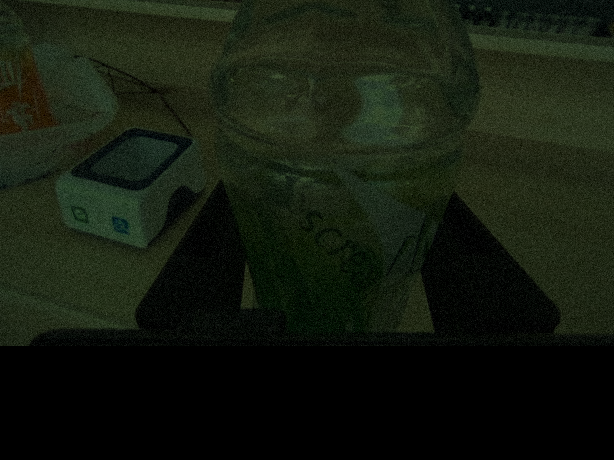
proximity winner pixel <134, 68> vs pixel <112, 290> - pixel <112, 290>
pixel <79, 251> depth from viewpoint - 29.0 centimeters
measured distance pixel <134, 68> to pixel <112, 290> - 59.0 centimeters
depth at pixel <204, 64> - 64.6 centimeters
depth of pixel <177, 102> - 60.3 centimeters
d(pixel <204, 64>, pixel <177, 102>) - 10.6 centimeters
